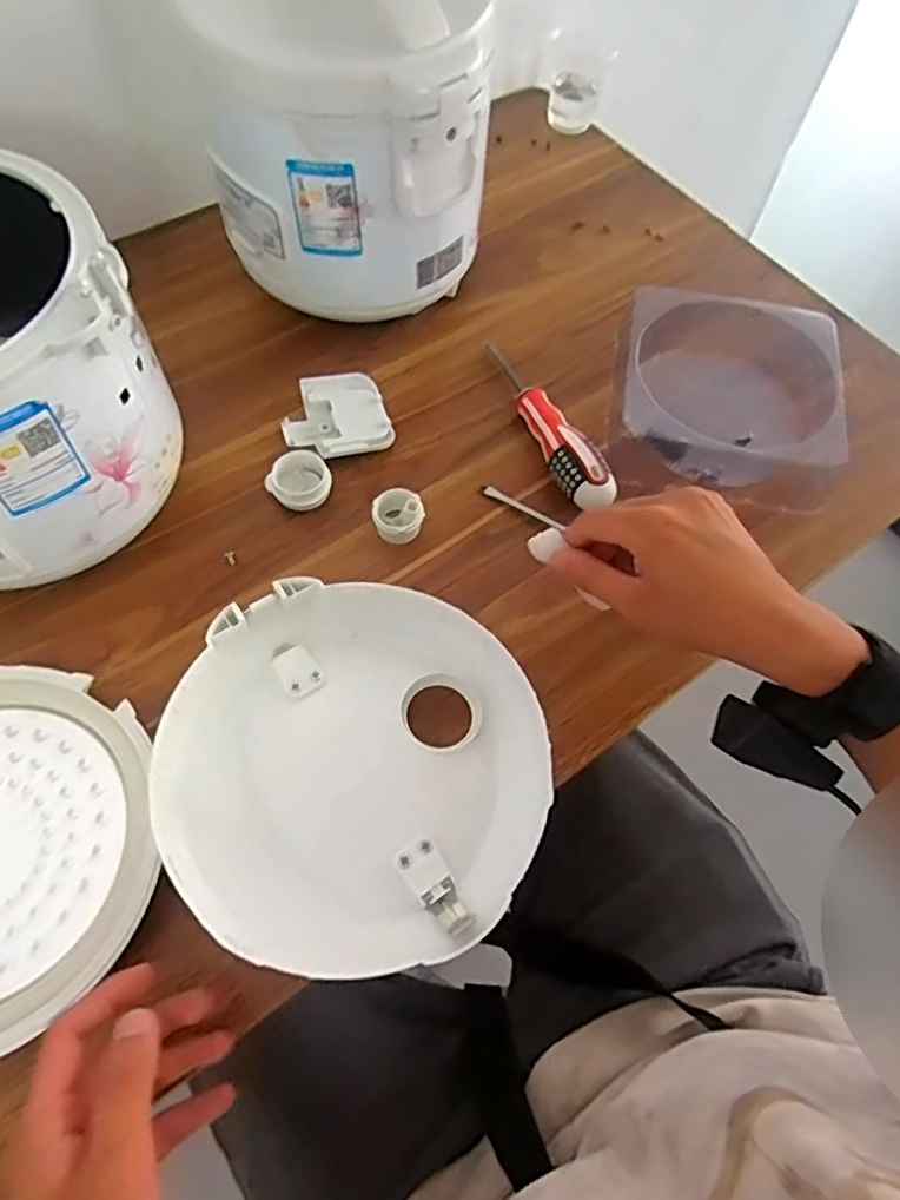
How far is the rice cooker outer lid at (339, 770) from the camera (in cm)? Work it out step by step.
Edges: (147, 781), (554, 778)
Actual span across the view ≈ 22.6 cm
Apparent span = √((554 - 147)² + (781 - 778)²) = 407 px
Focal length ≈ 690 px
Distance = focal length × actual span / apparent span = 690 × 22.6 / 407 = 38.3 cm
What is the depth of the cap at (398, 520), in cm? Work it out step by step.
Edges: (398, 487), (398, 546)
Actual span across the view ≈ 4.1 cm
Apparent span = 546 - 487 = 59 px
Distance = focal length × actual span / apparent span = 690 × 4.1 / 59 = 47.9 cm
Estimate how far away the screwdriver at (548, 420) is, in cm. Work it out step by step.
Edges: (489, 345), (598, 507)
Actual span across the view ≈ 15.0 cm
Apparent span = √((598 - 489)² + (507 - 345)²) = 195 px
Distance = focal length × actual span / apparent span = 690 × 15.0 / 195 = 53.1 cm
